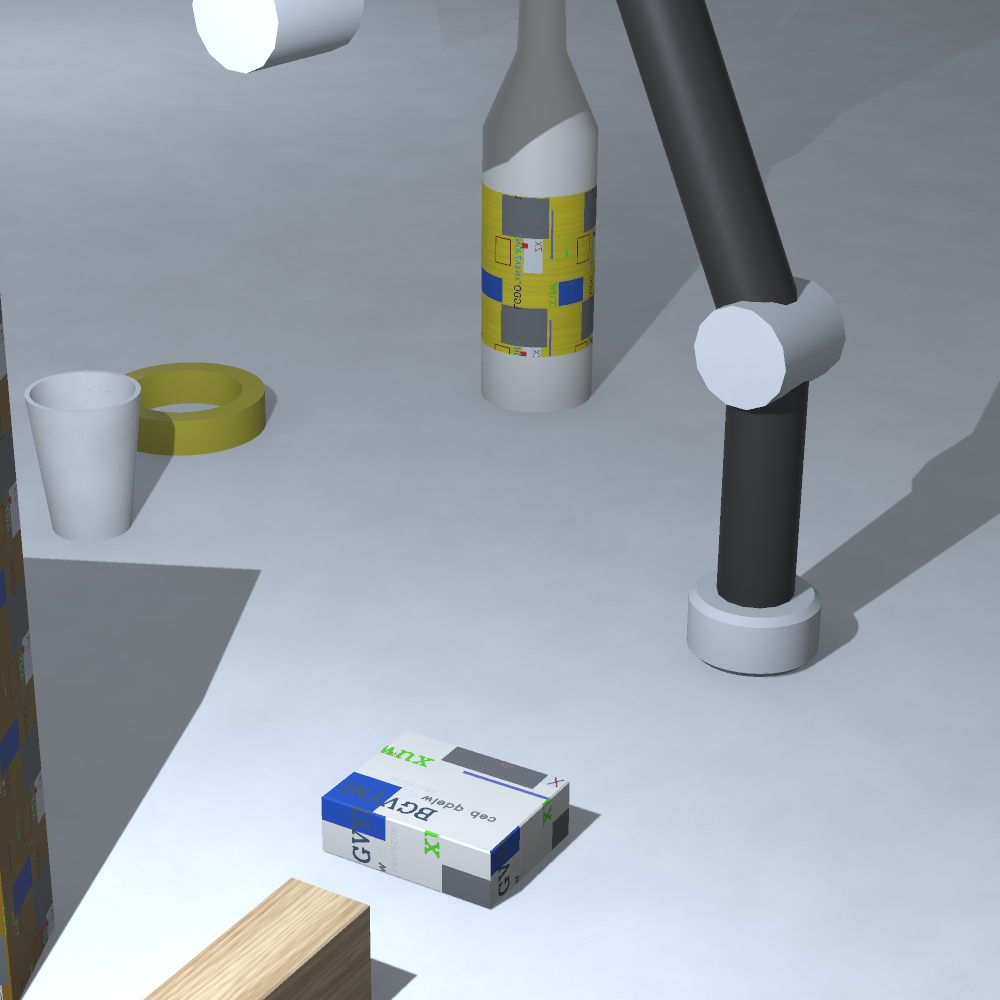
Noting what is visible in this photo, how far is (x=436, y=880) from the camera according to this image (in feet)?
3.31

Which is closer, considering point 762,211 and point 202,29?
point 202,29

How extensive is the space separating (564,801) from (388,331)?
693mm

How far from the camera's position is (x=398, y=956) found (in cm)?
96.7

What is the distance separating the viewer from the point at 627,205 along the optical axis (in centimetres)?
196.9

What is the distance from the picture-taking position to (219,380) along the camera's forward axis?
5.017 feet

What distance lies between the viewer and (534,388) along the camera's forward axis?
152.4 cm

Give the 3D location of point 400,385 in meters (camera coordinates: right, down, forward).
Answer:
(-0.069, -0.079, 1.575)

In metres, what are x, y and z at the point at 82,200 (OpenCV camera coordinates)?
(-0.362, -0.259, 1.969)

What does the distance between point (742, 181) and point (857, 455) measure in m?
0.39

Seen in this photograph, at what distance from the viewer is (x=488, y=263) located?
150.8 cm

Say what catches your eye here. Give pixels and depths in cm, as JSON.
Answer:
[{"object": "cup", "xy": [86, 450], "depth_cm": 130.9}]

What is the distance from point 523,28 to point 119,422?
14.78 inches

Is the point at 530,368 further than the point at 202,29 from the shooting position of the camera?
Yes

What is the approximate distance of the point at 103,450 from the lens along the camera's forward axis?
4.307 feet

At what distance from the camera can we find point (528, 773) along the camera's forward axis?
104.7 centimetres

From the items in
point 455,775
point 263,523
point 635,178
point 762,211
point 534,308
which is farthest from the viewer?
point 635,178

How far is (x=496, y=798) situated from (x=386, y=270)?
2.762 ft
